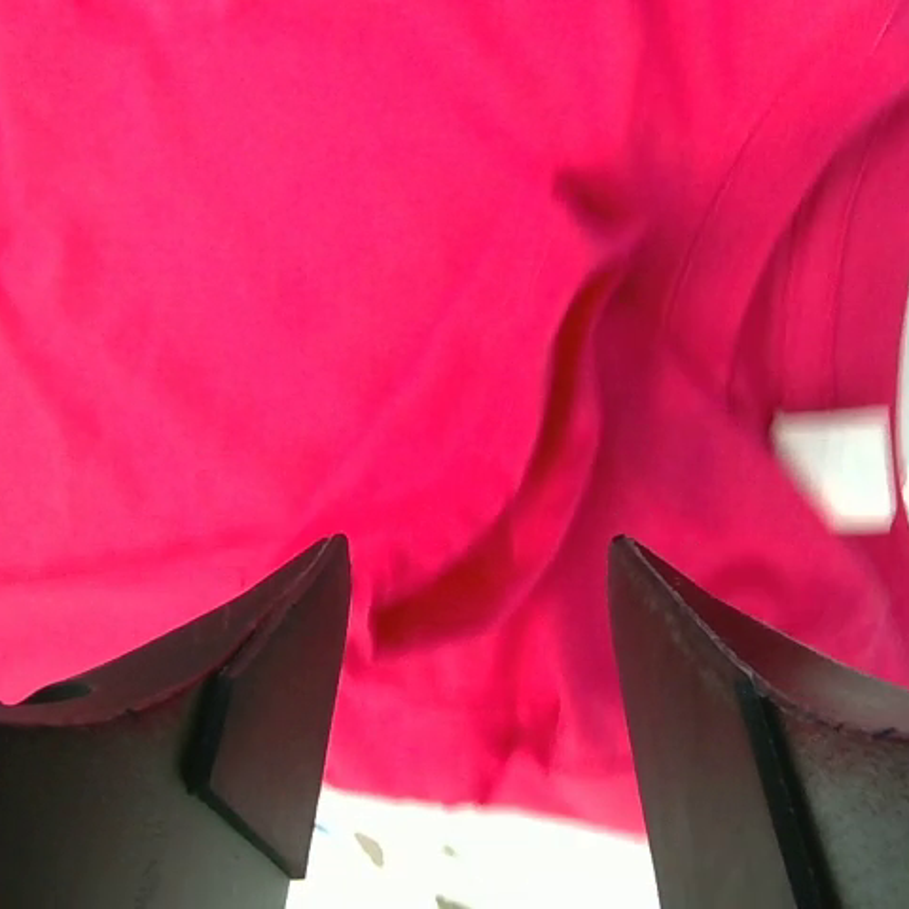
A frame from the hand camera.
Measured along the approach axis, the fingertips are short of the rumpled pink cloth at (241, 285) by 11.0 cm.
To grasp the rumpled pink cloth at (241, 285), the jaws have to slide left.
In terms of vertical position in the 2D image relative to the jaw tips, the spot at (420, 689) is further down.
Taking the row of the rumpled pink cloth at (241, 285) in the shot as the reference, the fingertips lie below it.
